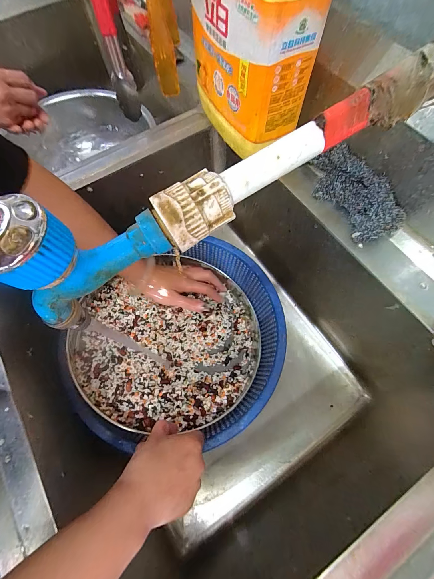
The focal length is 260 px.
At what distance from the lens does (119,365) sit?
1.278ft

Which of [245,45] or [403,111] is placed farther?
[245,45]

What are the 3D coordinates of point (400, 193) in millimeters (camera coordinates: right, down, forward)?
(218, -114, 314)

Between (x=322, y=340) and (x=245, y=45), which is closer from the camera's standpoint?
(x=245, y=45)

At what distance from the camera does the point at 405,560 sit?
21.4cm

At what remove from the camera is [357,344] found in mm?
441

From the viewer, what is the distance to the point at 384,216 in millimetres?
317

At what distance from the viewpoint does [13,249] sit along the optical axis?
0.105 metres

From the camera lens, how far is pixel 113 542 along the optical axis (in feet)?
0.693

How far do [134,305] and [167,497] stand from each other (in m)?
0.279

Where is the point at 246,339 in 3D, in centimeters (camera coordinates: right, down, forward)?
(5.5, 9.1, 48.5)

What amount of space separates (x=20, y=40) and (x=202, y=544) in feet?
3.723

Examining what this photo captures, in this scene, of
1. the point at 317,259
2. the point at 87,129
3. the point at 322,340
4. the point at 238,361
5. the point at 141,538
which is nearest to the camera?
the point at 141,538

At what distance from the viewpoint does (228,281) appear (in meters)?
0.499

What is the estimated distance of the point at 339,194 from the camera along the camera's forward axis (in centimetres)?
34.5

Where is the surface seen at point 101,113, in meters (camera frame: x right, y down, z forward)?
(-0.310, -0.472, 0.711)

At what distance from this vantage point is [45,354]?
0.360 m

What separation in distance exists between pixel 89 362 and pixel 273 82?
433mm

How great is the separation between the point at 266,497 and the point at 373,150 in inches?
20.12

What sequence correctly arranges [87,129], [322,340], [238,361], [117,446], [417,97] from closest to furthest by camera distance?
[417,97]
[117,446]
[238,361]
[322,340]
[87,129]

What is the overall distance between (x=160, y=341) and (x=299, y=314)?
279mm

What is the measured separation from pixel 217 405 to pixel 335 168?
367 millimetres
